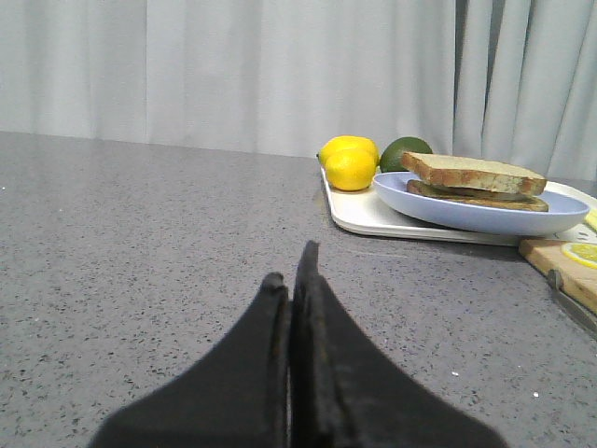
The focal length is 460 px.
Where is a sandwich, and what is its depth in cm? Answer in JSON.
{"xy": [451, 177], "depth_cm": 47.2}
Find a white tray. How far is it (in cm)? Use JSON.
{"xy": [359, 212], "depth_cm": 52.8}
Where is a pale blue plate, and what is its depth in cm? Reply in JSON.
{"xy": [434, 209], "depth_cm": 43.8}
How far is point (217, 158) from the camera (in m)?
0.731
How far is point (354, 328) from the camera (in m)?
0.092
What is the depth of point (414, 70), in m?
0.757
